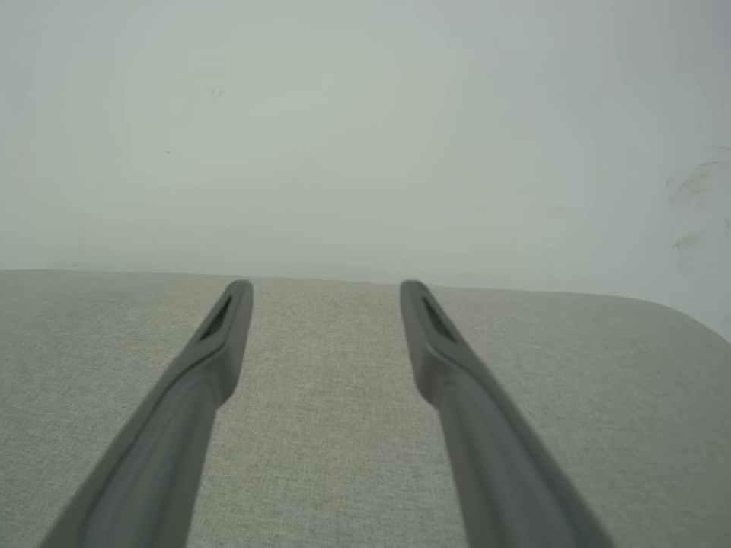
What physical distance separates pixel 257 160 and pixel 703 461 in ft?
2.058

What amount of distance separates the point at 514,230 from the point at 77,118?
31.00 inches

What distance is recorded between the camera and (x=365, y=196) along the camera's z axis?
630 mm

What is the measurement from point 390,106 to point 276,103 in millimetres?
179

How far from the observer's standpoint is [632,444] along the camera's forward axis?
27.8 centimetres

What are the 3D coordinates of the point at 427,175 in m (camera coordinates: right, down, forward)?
(0.098, -0.159, 0.612)

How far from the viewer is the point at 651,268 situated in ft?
2.143

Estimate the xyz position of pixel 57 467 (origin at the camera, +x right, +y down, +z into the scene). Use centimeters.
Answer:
(-20.9, 13.3, 22.5)

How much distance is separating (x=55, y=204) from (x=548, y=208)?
2.994ft

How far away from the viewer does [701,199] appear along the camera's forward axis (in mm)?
605

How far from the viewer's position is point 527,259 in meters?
0.660

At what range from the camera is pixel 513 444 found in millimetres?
65

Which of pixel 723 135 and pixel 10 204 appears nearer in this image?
pixel 723 135

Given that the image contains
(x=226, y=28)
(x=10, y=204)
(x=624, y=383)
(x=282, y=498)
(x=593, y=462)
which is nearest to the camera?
(x=282, y=498)

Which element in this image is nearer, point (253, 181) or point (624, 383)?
point (624, 383)

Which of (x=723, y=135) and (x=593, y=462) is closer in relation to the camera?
(x=593, y=462)

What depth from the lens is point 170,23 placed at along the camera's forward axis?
538 mm

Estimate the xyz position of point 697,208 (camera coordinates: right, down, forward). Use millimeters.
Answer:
(508, -100, 611)

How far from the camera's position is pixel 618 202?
2.013 ft

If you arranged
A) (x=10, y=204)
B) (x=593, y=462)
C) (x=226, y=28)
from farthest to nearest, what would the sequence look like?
(x=10, y=204), (x=226, y=28), (x=593, y=462)

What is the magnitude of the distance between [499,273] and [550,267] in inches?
3.19

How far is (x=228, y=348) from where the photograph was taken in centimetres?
8.5

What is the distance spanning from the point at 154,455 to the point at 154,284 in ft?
1.611
